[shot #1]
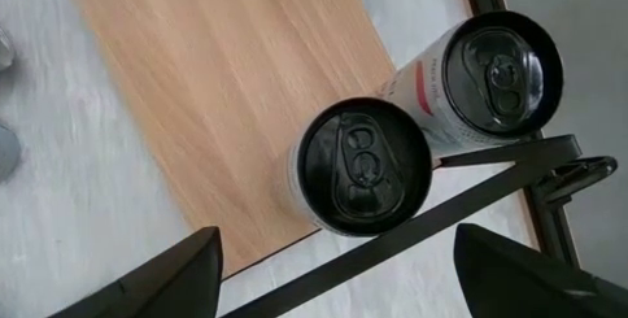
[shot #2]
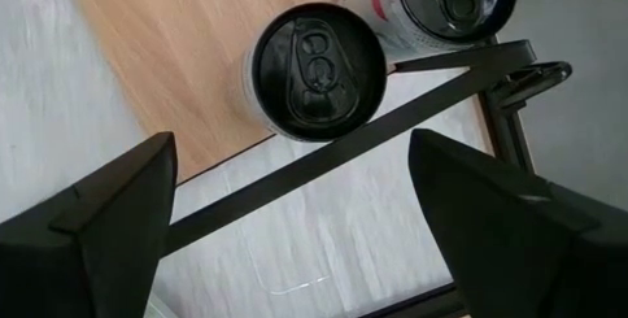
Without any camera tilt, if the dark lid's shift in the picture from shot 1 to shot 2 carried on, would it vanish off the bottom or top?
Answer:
Top.
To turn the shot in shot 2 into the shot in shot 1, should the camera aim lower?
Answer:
No.
